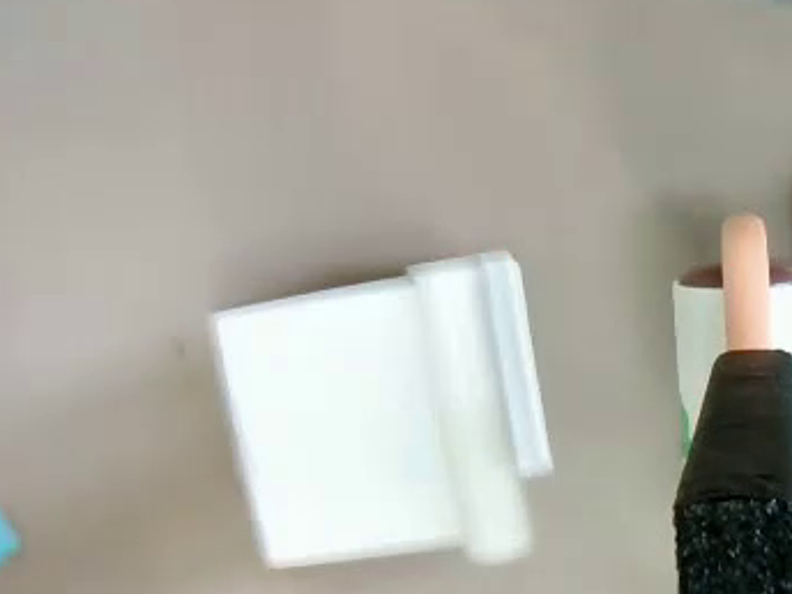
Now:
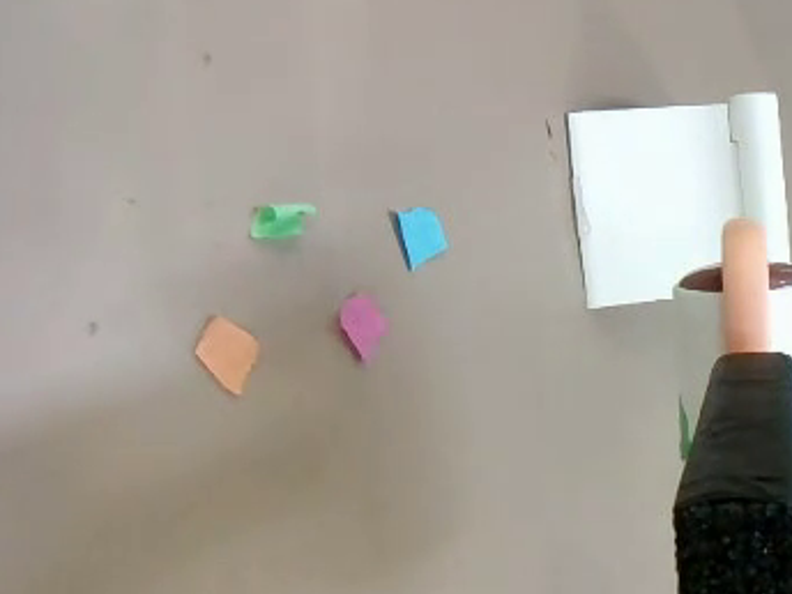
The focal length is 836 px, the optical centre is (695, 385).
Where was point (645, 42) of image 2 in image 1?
[390, 165]
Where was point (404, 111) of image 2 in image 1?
out of view
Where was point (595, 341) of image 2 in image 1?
out of view
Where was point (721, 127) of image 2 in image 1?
[414, 311]
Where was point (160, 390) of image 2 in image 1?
out of view
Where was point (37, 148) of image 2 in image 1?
out of view
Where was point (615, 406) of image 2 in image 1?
out of view
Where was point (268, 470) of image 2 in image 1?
out of view
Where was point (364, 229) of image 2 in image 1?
out of view
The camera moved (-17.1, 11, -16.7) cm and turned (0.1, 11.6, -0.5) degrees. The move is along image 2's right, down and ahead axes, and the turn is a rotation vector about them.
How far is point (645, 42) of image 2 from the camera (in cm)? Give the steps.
Match in image 1: (390, 165)
Lens distortion: too large to triangulate
Depth ~ 47.9 cm
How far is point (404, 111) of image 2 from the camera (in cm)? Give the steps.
Match in image 1: out of view, so can't triangulate
Depth ~ 31.4 cm
